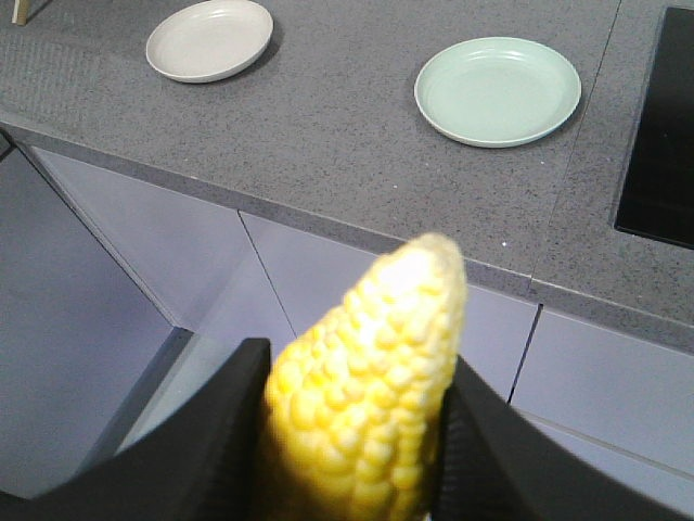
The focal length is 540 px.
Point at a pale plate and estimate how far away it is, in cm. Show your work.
Pixel: (495, 92)
Endpoints: (414, 92), (580, 92)
Span in the image = 580 - 414 = 166 px
Physical span ~ 19.4 cm
Distance from the camera = focal length * physical span / span in the image = 540 * 19.4 / 166 = 63.1 cm
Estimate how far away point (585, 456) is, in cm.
79.3
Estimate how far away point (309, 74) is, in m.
0.77
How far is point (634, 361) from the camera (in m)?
0.57
